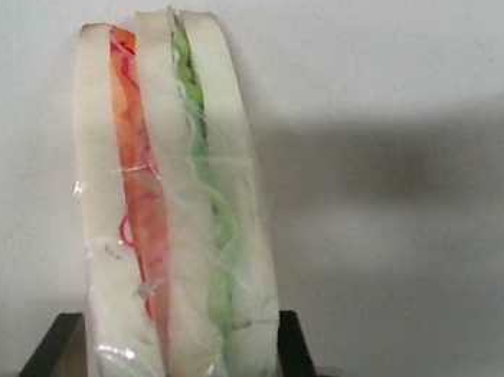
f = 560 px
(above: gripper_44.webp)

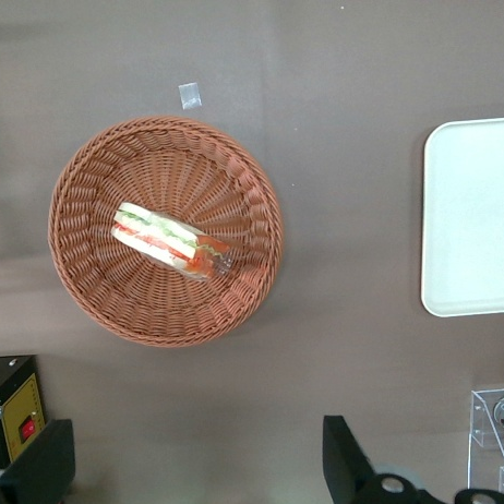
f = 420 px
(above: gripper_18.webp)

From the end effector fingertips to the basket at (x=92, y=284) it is 0.444m.
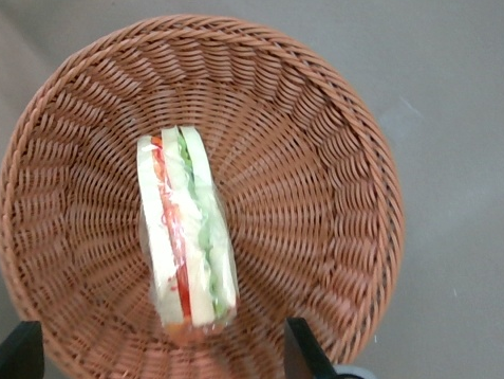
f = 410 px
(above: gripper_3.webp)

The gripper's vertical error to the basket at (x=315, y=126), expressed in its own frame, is 0.063m up.
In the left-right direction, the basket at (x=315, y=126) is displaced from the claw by 0.106m to the right.
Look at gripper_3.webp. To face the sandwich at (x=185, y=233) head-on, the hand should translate 0.009m to the right and 0.003m up.
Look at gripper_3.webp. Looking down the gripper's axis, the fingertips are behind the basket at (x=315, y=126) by 0.155m.
